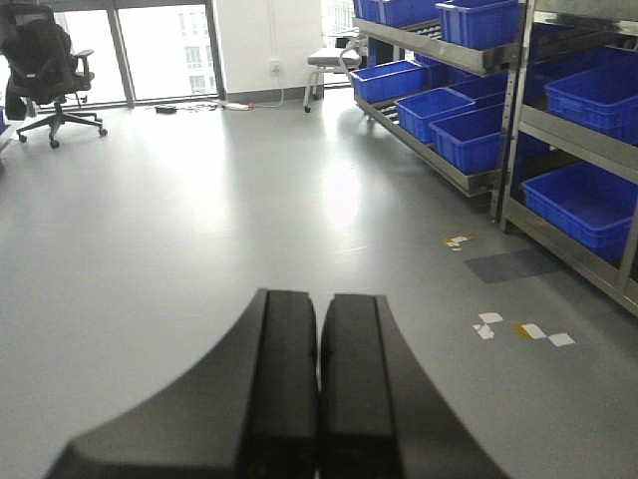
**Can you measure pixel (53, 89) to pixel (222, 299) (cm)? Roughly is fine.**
256 cm.

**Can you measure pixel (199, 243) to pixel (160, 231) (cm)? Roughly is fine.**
25 cm.

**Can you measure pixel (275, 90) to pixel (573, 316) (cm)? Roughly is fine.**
339 cm.

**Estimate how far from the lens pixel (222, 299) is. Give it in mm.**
1799 mm.

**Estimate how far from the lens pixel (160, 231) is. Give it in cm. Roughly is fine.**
231 cm.

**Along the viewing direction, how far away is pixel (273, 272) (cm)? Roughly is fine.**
194 cm.

